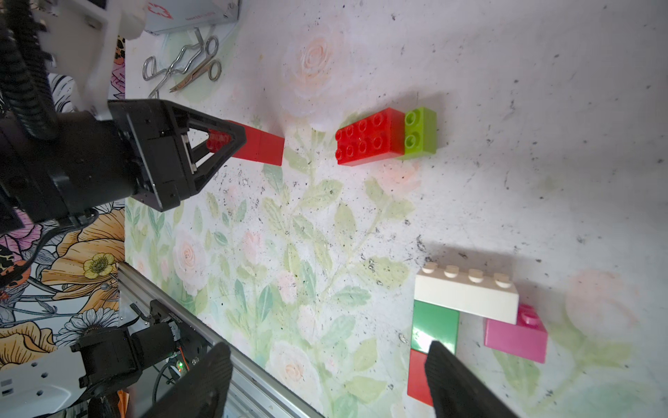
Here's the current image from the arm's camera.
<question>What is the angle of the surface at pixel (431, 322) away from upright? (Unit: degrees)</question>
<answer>89°</answer>
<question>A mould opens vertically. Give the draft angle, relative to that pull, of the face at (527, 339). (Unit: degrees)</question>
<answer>89°</answer>
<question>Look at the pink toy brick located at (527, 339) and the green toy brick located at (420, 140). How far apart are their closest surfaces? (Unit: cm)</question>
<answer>11.6 cm</answer>
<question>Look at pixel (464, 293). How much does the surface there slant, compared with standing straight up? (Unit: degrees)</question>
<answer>89°</answer>
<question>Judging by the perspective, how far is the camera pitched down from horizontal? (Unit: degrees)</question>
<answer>59°</answer>
